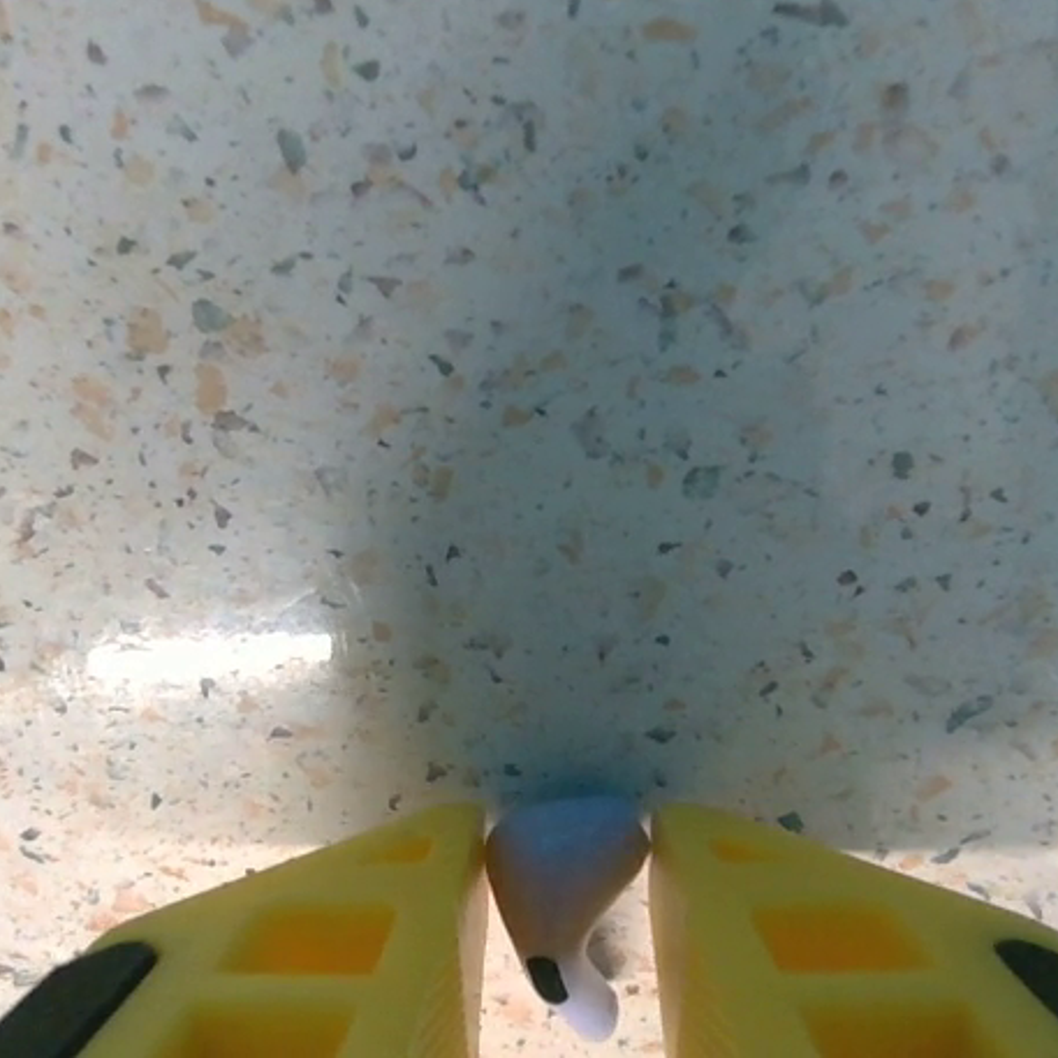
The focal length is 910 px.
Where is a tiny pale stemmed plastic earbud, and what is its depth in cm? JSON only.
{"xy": [563, 860], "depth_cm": 8.9}
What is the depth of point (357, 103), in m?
0.072
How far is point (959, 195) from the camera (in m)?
0.073
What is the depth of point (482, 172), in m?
0.073
